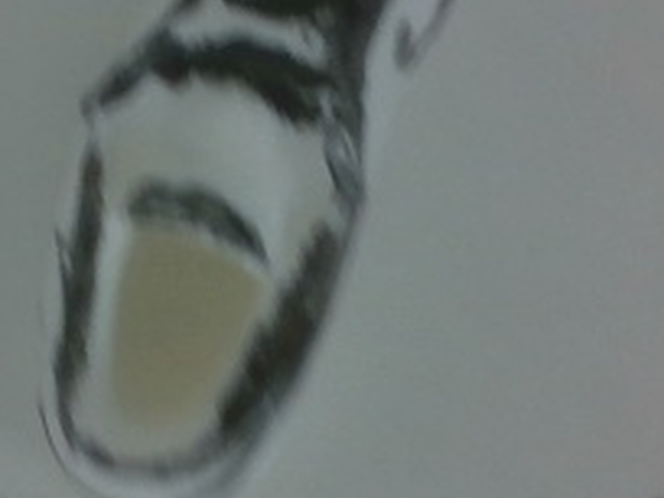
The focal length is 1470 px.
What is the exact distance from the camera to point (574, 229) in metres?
0.291

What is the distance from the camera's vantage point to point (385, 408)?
0.289 m

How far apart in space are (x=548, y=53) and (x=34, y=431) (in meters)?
0.125

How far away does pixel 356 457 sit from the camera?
288 millimetres

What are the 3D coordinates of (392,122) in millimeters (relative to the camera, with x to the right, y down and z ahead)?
(12, -25, 293)

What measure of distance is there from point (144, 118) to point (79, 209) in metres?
0.019

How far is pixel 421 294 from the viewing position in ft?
0.952

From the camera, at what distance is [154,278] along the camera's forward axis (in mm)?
225

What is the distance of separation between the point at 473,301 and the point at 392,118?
0.039 m

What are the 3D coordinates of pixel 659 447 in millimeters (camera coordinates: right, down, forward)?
(61, 38, 287)

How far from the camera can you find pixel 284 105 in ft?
0.751

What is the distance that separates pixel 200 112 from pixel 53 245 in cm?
7.9

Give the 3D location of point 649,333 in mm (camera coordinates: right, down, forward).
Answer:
(60, 16, 289)

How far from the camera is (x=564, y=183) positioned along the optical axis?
291 mm

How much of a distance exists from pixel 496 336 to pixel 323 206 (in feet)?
0.224

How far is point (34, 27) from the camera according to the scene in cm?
29.6

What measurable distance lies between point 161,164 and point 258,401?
4.3cm

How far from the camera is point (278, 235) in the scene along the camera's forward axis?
0.227m
